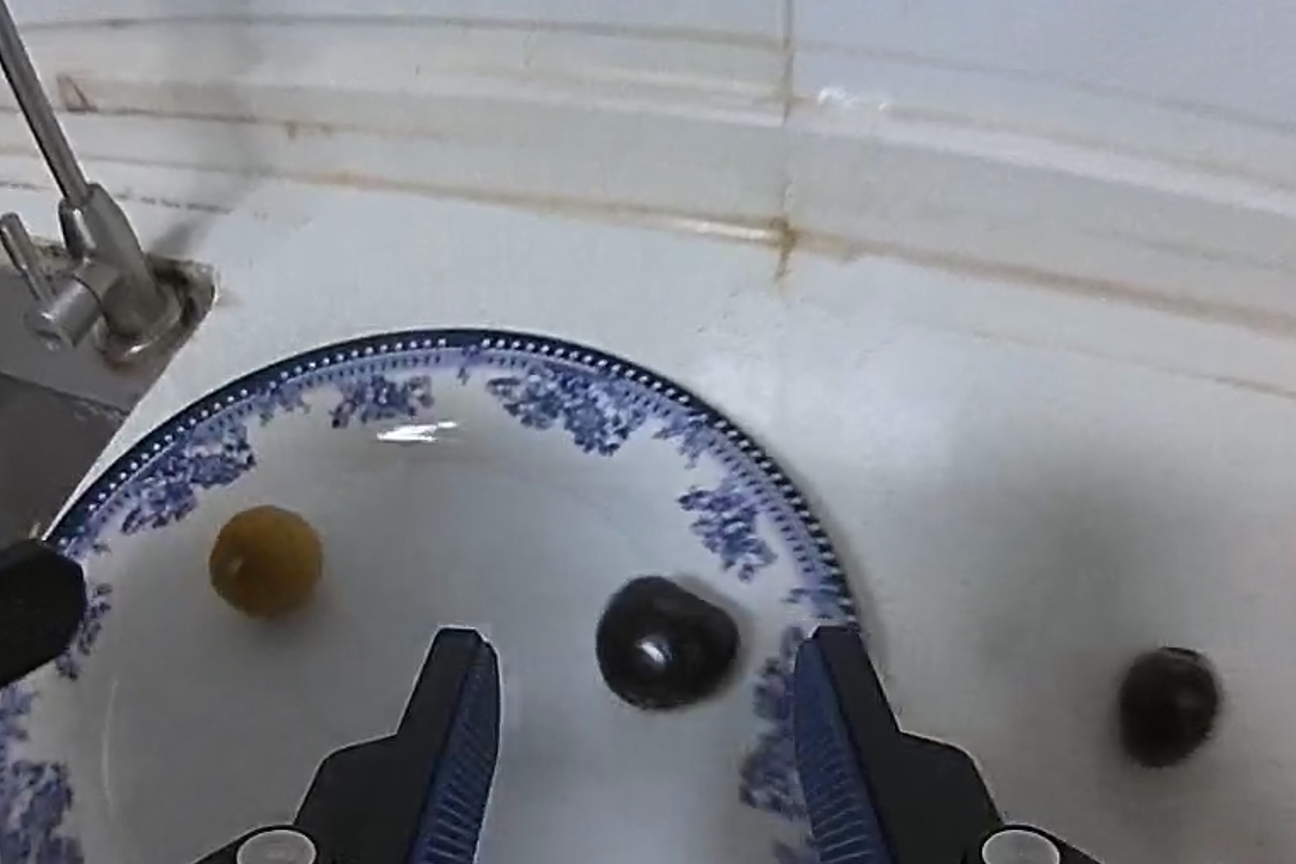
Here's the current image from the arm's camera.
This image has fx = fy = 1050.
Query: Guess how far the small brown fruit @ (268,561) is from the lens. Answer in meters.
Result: 0.235
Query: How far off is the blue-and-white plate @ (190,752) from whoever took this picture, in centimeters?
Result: 22.2
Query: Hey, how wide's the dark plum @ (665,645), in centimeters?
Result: 3.0
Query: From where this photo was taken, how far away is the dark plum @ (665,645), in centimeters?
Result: 21.2
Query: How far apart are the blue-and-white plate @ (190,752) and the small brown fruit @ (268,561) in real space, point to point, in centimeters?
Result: 5.1
